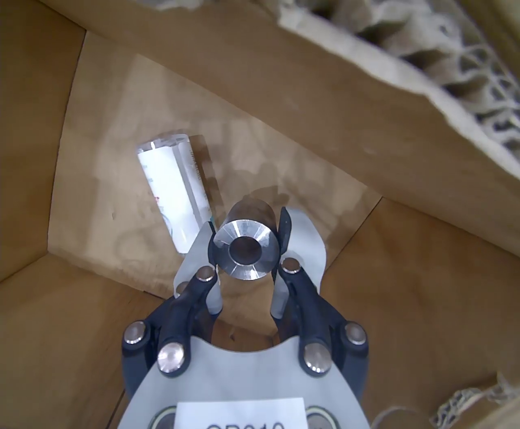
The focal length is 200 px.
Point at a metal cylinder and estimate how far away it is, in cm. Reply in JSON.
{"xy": [246, 241], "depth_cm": 10.1}
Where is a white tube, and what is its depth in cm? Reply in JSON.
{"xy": [167, 160], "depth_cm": 13.6}
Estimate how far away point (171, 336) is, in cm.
6.4
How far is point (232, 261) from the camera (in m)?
0.104
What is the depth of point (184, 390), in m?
0.052
